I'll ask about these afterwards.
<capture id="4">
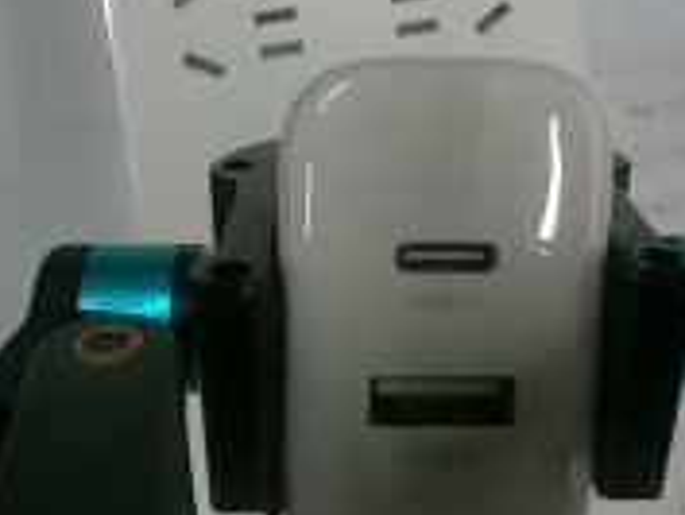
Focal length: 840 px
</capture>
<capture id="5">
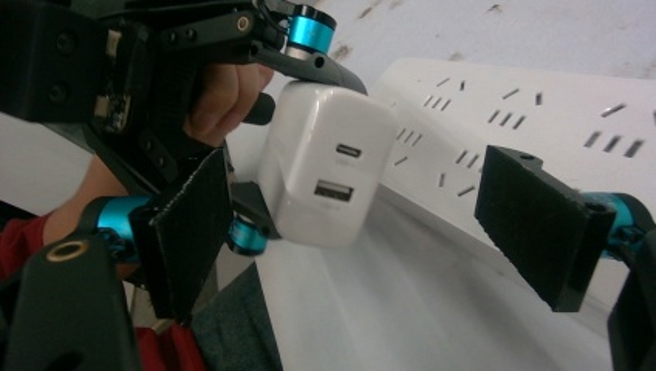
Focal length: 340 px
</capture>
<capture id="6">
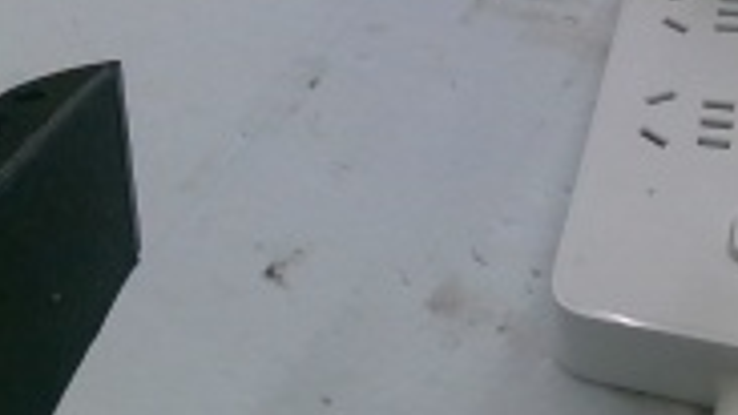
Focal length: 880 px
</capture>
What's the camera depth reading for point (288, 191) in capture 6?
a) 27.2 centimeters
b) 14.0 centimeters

a)

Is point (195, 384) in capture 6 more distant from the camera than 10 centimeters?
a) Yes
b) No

a)

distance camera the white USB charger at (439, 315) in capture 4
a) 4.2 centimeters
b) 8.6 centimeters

b)

